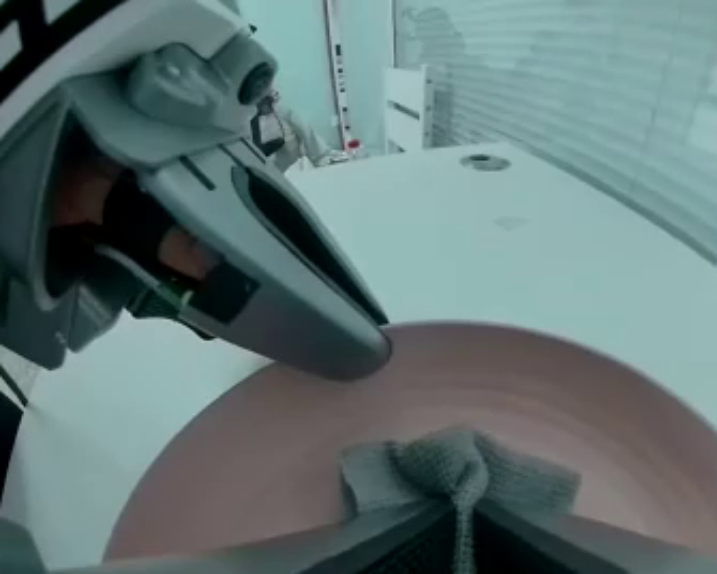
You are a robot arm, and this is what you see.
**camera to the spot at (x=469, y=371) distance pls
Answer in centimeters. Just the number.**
13.3

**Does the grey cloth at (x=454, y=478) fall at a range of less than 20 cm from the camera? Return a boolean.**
true

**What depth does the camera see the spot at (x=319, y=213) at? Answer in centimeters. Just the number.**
34.6

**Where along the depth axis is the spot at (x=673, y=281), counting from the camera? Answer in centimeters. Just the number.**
16.8

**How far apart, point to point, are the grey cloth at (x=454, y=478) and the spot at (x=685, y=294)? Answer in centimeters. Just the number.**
22.0

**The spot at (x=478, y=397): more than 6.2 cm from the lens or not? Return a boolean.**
true

